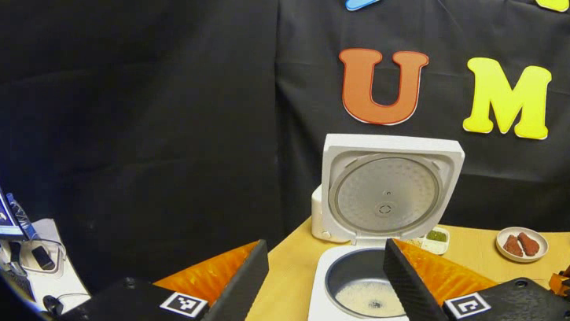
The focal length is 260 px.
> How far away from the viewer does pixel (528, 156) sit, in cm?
54.0
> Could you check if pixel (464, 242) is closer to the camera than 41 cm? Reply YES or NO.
NO
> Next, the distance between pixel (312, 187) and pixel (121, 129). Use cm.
73.9
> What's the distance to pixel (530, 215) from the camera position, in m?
0.567
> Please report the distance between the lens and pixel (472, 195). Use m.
0.676
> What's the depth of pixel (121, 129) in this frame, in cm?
59.3
